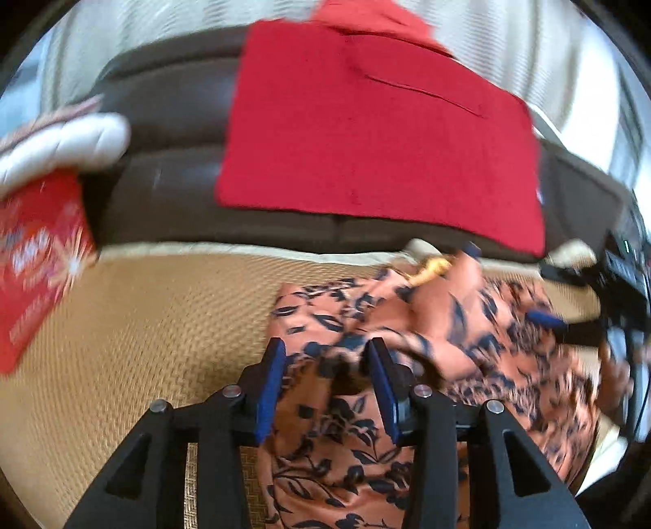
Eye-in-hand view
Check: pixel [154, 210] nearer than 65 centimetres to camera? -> Yes.
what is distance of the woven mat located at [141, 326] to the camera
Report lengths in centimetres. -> 20.1 centimetres.
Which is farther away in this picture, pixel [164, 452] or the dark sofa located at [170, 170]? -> The dark sofa located at [170, 170].
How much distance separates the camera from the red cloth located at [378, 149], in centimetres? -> 41.6 centimetres.
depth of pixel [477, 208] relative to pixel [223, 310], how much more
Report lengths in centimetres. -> 23.0 centimetres.
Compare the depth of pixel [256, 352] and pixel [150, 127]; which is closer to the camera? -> Pixel [256, 352].
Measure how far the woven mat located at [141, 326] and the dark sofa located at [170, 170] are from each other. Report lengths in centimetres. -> 30.8 centimetres.
